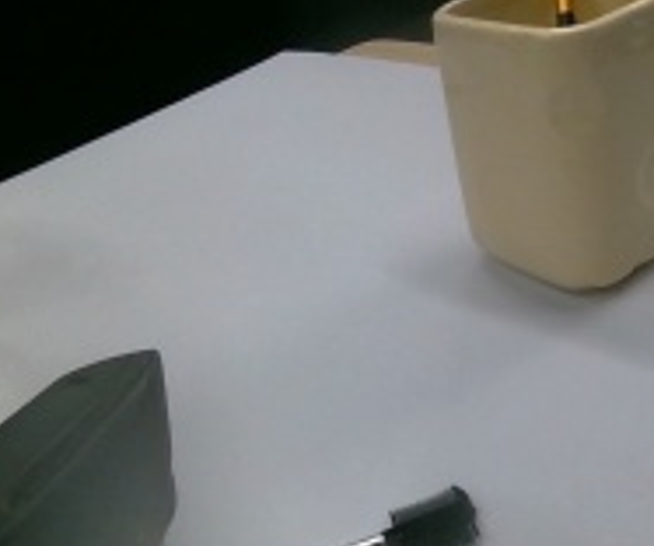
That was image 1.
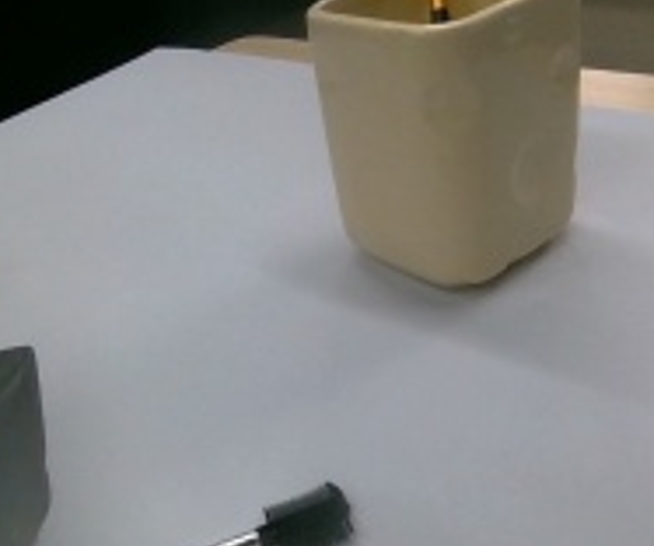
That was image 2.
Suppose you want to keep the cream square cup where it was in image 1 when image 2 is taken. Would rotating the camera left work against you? No
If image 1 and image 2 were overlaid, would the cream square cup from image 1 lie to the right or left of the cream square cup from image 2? Right
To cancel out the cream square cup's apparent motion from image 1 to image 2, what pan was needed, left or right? Left
